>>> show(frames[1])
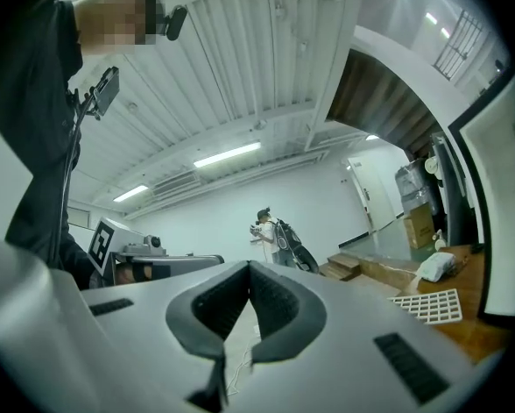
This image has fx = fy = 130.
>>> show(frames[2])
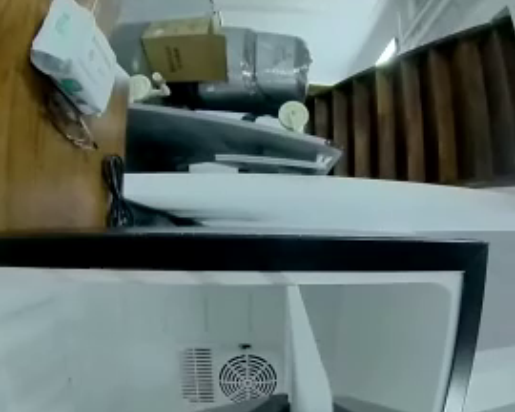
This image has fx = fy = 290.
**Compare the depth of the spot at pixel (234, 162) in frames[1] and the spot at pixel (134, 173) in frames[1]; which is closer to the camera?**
The spot at pixel (134, 173) in frames[1]

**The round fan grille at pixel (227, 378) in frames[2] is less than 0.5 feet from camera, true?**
No

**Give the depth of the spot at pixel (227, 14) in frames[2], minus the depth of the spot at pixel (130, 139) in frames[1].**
7.1 feet

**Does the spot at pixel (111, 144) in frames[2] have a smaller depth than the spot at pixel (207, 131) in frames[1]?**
Yes

